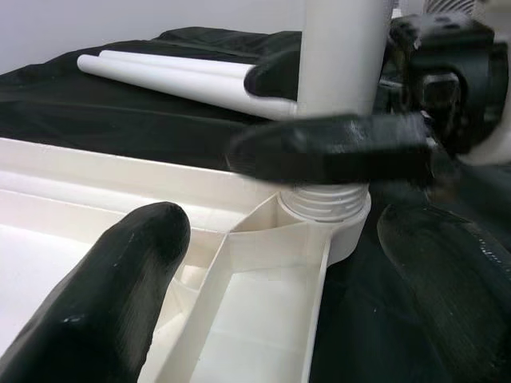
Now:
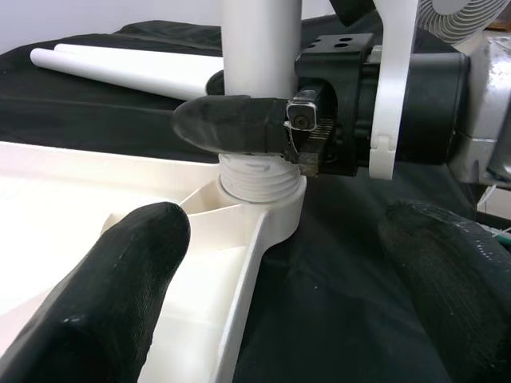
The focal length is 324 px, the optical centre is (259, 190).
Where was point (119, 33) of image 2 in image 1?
[157, 40]
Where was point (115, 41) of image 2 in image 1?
[155, 47]
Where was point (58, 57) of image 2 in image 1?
[104, 64]
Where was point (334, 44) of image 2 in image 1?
moved
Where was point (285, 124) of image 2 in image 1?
moved
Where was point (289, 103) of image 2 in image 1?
moved
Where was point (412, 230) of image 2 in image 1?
on the gripper
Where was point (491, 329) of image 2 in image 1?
on the gripper
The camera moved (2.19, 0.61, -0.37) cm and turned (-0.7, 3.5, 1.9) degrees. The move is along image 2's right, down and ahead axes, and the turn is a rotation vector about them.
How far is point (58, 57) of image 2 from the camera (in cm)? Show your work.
Match in image 1: (104, 64)
Lens distortion: small
Corrected for the turn = (104, 64) rotated by (0.7, -3.5, -1.9) degrees = (74, 61)
Disparity in x = 74 - 58 = 16 px
Pixels from centre = 74 - 259 = -185 px
Depth = (focal length * move right - pixels from centre * move ahead) / disparity = (324 * 2.19 - (-185) * (-0.37)) / 16 = (709.56 - 68.45) / 16 = 641.11 / 16 = 40.1 cm
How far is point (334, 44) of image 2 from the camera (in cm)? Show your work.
Match in image 1: it moved, so can't triangulate
Depth by eye: about 13.5 cm
